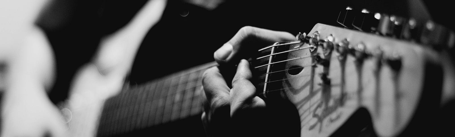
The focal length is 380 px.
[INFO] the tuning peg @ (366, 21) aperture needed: 17 mm
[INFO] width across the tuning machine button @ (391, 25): 15 mm
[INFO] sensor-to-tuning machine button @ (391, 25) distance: 240 mm
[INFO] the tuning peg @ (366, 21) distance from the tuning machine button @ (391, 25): 26 mm
